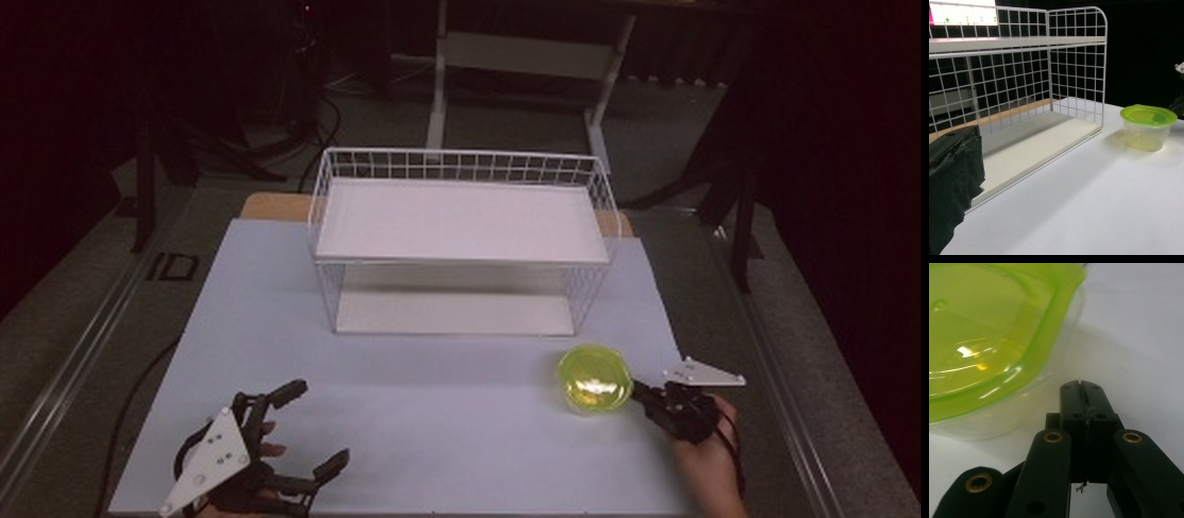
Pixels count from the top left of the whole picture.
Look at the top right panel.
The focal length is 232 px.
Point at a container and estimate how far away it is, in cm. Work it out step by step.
Pixel: (1148, 126)
Opposite edges: (1124, 125), (1169, 131)
Apparent size = sqrt((1169 - 1124)**2 + (131 - 125)**2) = 45 px
Real size ~ 7.9 cm
Distance = focal length * real size / apparent size = 232 * 7.9 / 45 = 40.7 cm
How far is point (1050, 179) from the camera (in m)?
0.356
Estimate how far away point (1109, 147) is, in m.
0.454
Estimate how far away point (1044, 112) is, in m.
0.601
